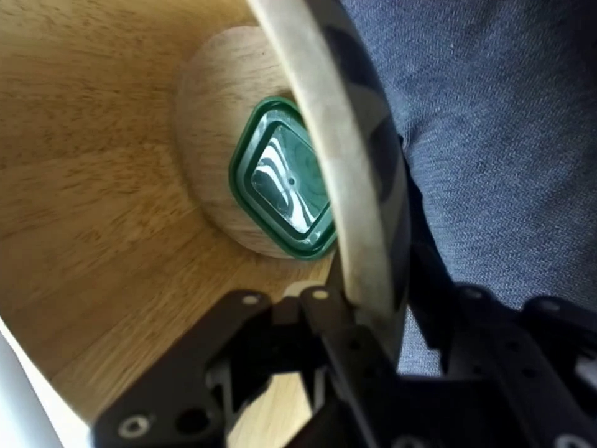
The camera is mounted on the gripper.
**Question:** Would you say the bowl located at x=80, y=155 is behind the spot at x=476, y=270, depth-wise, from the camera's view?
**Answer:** Nope.

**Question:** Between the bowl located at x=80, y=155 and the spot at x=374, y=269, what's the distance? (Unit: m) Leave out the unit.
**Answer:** 0.216

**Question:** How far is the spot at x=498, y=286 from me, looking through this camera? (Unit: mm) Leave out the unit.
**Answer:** 431

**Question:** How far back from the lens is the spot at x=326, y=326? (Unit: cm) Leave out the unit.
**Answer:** 10.6

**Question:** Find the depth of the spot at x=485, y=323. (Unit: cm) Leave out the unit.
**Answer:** 10.8

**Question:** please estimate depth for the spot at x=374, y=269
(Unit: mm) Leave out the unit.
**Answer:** 118

